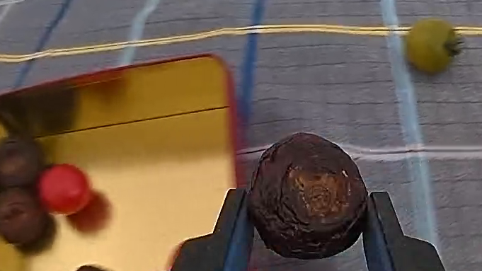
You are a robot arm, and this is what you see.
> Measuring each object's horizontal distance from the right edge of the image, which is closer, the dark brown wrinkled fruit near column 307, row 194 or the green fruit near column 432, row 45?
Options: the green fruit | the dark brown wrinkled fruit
the green fruit
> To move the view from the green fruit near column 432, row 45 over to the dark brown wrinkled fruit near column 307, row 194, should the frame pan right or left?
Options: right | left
left
